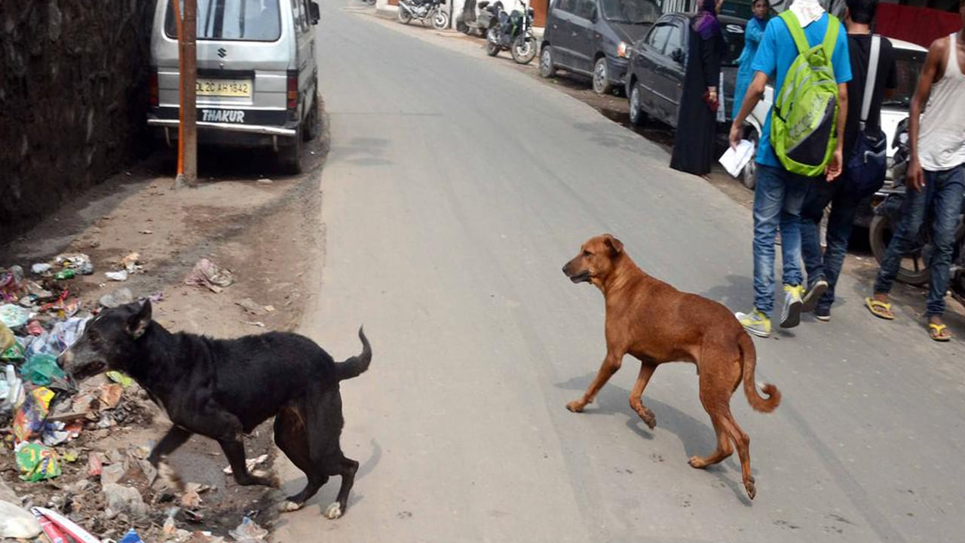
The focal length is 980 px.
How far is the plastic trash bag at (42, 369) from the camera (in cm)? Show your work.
Edges: (19, 372), (64, 372)
Physical size ≈ 24.2 cm
Size in the image = 64 − 19 = 45 px
Distance = focal length × physical size ÷ size in the image = 980 × 24.2 ÷ 45 = 527.0 cm
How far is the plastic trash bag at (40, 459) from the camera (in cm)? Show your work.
Edges: (15, 463), (60, 463)
Physical size ≈ 21.4 cm
Size in the image = 60 − 15 = 45 px
Distance = focal length × physical size ÷ size in the image = 980 × 21.4 ÷ 45 = 466.0 cm
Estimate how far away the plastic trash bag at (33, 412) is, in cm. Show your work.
Edges: (41, 386), (17, 444)
Physical size ≈ 31.4 cm
Size in the image = √((41 − 17)² + (444 − 386)²) = 63 px
Distance = focal length × physical size ÷ size in the image = 980 × 31.4 ÷ 63 = 488.4 cm
